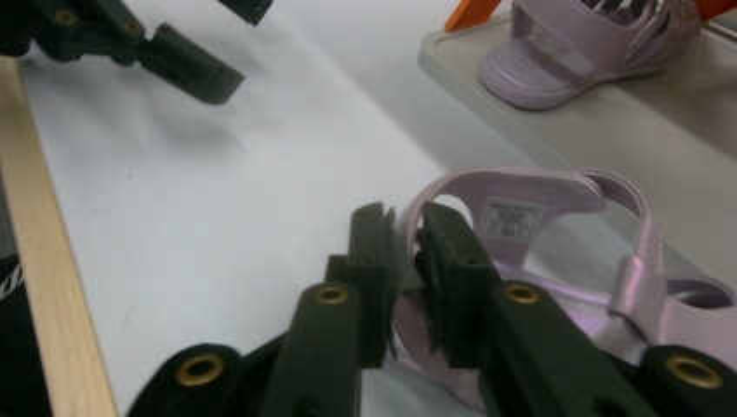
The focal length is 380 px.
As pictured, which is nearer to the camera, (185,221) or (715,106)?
(185,221)

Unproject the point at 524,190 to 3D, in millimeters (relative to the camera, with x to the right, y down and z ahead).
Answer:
(52, -6, 126)

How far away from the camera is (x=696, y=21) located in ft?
0.827

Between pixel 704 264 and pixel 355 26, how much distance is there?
253 mm

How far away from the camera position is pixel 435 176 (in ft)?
0.647

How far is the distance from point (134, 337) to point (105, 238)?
4.9 centimetres

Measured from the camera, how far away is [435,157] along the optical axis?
20.5 centimetres

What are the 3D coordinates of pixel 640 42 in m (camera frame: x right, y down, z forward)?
(0.141, -0.086, 0.194)

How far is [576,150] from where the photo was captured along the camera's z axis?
0.207 m

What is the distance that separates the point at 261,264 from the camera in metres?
0.158

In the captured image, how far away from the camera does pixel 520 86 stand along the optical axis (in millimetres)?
212

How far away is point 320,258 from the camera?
16.3 centimetres

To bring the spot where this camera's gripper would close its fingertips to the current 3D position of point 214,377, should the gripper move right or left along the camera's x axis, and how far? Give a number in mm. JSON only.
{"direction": "left", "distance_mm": 31}

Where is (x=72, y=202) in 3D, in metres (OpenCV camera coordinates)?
(-0.133, -0.003, 0.168)

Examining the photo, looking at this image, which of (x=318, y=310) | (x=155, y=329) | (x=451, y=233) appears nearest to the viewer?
(x=318, y=310)

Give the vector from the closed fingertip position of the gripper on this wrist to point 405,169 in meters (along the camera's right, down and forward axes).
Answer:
(0.011, -0.027, 0.086)

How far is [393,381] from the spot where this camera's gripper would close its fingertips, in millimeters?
60

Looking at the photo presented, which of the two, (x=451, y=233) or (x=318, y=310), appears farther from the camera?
(x=451, y=233)

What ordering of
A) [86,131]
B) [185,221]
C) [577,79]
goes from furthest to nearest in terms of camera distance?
[577,79] > [86,131] > [185,221]

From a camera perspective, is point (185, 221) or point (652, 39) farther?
point (652, 39)

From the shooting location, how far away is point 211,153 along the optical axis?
193 millimetres

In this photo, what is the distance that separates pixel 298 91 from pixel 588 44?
15.8cm

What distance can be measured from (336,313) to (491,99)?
19.4cm

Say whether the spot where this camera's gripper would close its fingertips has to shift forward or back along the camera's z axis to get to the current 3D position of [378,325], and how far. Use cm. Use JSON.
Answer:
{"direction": "back", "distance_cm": 3.7}

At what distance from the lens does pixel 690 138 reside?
22.4cm
